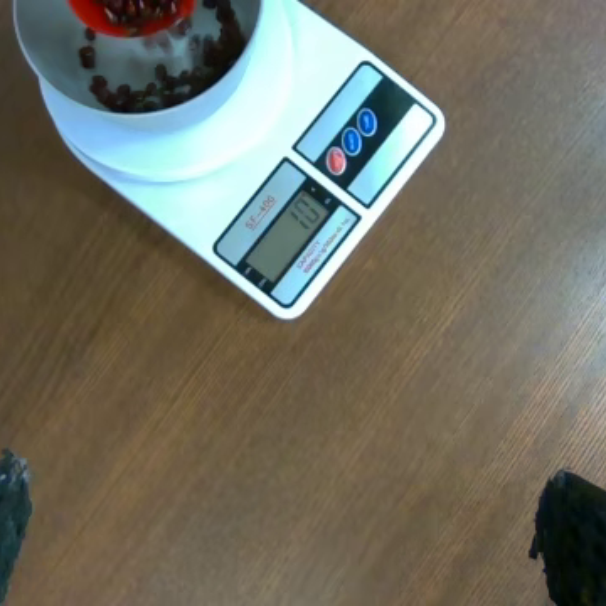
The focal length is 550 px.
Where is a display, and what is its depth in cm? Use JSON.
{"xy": [293, 229], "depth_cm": 31.0}
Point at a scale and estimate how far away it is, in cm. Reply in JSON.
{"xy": [270, 169], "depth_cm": 31.0}
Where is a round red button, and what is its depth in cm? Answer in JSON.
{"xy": [334, 159], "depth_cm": 31.2}
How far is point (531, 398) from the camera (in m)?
0.311
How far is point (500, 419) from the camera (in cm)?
31.1
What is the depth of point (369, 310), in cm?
32.1
